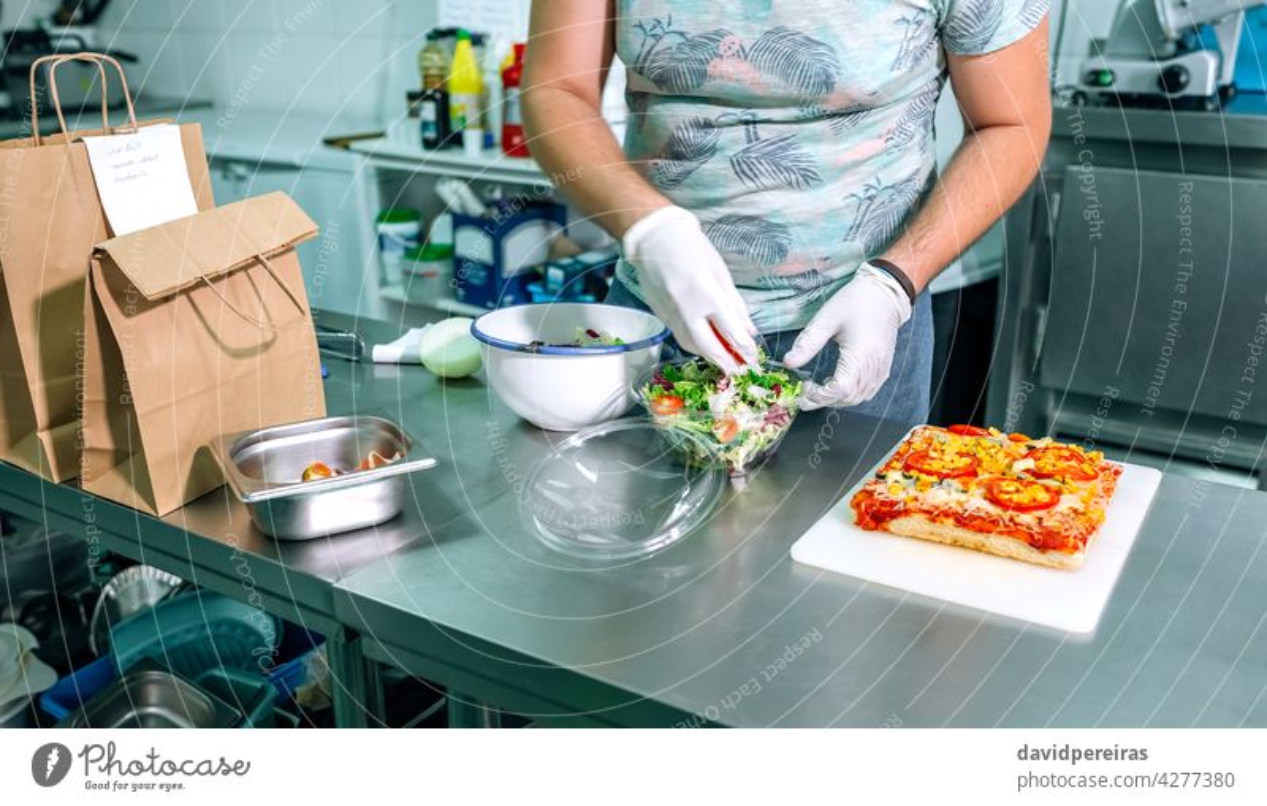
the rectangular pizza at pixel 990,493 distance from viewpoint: 161.2 centimeters
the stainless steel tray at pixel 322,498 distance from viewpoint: 164.5 centimeters
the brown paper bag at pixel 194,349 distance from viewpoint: 174.0 centimeters
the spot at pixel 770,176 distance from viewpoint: 197.8 centimeters
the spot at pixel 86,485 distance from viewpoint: 177.2 centimeters
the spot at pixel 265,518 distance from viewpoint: 164.6 centimeters
